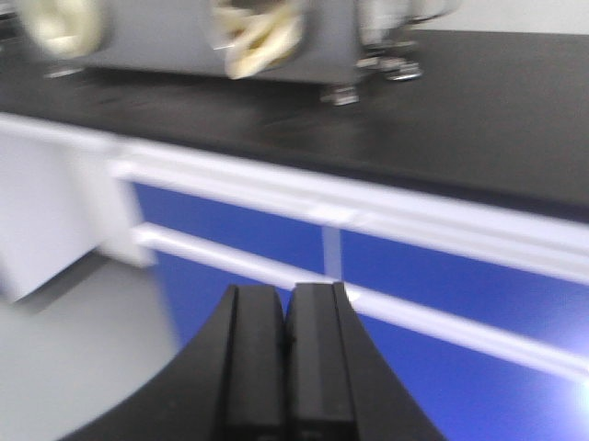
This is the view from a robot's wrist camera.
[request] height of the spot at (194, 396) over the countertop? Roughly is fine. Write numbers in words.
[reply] One hundred eighty-four millimetres
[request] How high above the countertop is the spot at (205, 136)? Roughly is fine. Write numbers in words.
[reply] Zero millimetres
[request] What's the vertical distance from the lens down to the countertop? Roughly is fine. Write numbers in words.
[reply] Two hundred fifty-one millimetres
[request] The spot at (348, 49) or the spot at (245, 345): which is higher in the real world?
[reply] The spot at (245, 345)
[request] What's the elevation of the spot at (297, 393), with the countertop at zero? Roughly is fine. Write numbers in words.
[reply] One hundred seventy-nine millimetres
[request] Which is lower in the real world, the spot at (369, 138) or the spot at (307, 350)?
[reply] The spot at (369, 138)
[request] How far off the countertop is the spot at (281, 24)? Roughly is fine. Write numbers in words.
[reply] One hundred twenty-three millimetres
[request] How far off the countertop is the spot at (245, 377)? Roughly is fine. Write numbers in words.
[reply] One hundred seventy-seven millimetres
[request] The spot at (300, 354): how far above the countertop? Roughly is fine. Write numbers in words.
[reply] One hundred seventy-six millimetres
